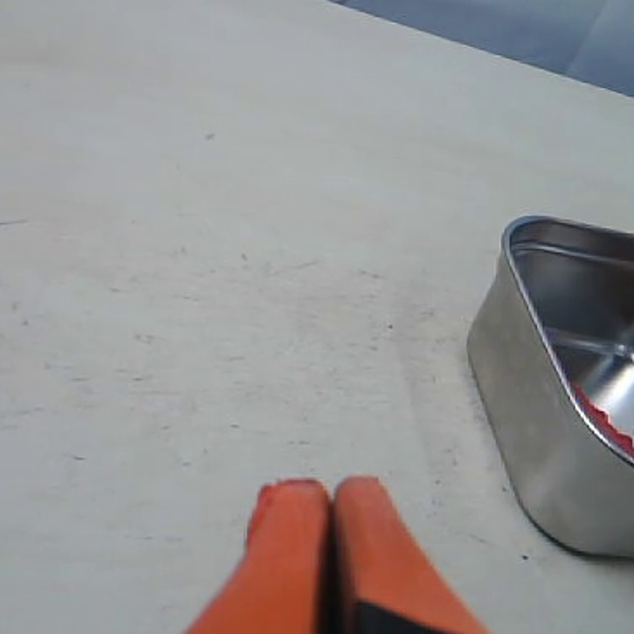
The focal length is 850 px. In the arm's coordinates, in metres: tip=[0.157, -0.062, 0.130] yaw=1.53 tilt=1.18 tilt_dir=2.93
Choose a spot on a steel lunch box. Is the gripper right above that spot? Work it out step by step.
Steel lunch box: at (531, 349)
Where the gripper would land: below the image
Offset right in the image: about 0.119 m
Offset up in the image: about 0.156 m
Image right, in the arm's axes = (cos(yaw), sin(yaw)) = (cos(1.53), sin(1.53)) = (0.041, 0.999)
Image up, in the arm's axes = (-sin(yaw), cos(yaw)) = (-0.999, 0.041)
Move = offset right * image right + offset up * image up = 0.119 * (0.041, 0.999) + 0.156 * (-0.999, 0.041) = (-0.151, 0.125) m
New position = tip + move = (0.157, -0.062) + (-0.151, 0.125) = (0.006, 0.063) m
Distance to move = sqrt((-0.151)^2 + 0.125^2) = 0.196 m
Lined up (within 0.02 m)? 0.196 >= 0.02, so no
